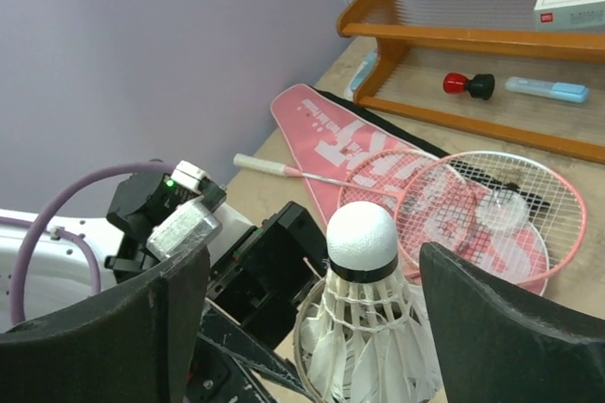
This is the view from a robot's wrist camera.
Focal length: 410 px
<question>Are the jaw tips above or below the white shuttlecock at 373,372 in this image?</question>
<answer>Above</answer>
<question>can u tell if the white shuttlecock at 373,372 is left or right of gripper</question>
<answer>Right</answer>
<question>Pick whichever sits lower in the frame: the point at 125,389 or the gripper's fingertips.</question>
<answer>The point at 125,389</answer>
